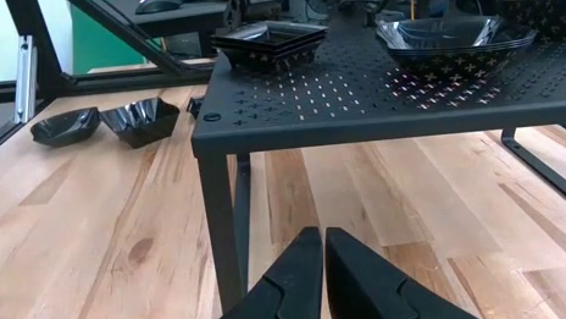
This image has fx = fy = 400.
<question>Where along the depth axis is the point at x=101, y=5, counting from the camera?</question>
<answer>approx. 68.3 cm</answer>
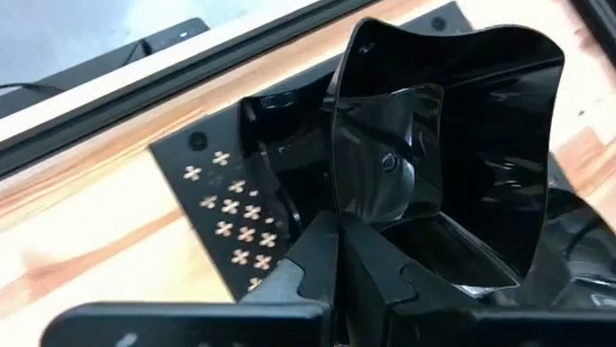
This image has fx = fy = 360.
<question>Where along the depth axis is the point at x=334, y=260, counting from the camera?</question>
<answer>approx. 7.4 cm</answer>
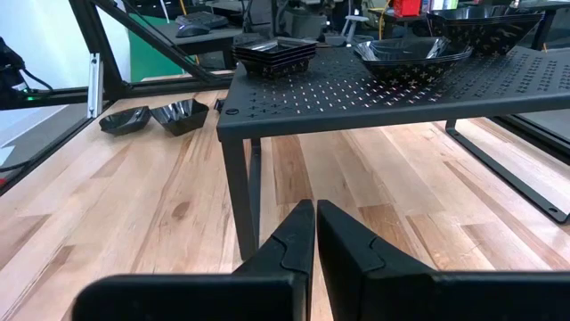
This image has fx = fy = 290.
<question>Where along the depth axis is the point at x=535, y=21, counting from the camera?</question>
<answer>approx. 26.6 cm</answer>
